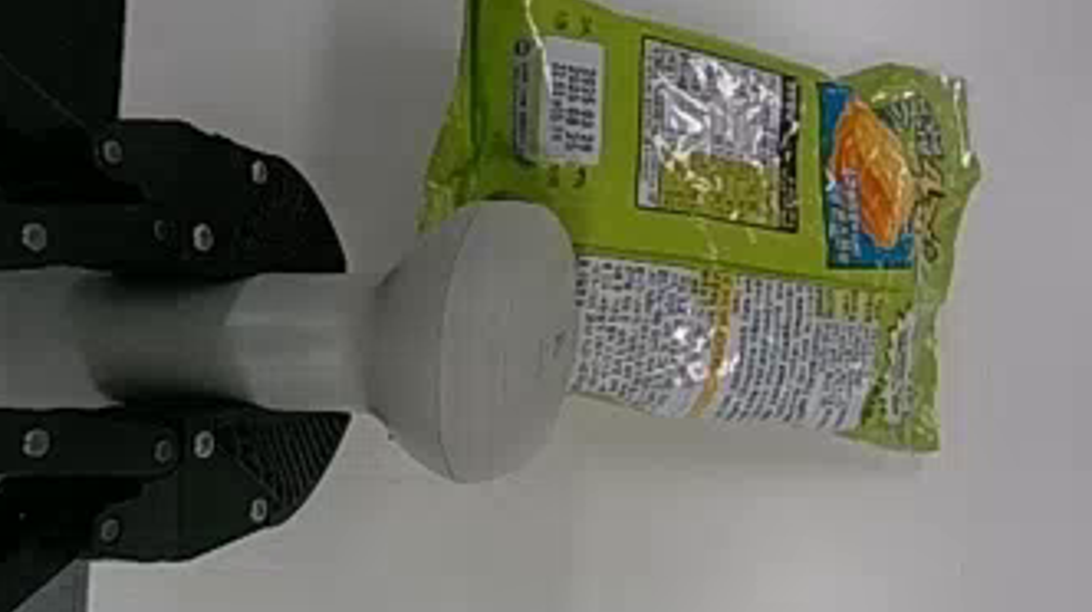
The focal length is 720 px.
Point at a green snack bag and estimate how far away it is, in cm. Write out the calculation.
Location: (754, 182)
Opposite edges: (662, 411), (733, 46)
Apparent span = sqrt((733 - 662)**2 + (411 - 46)**2) = 372 px
Actual span ~ 13.1 cm
Distance = focal length * actual span / apparent span = 720 * 13.1 / 372 = 25.4 cm
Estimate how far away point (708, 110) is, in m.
0.245
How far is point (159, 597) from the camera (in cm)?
23.5
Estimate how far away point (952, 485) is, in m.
0.346
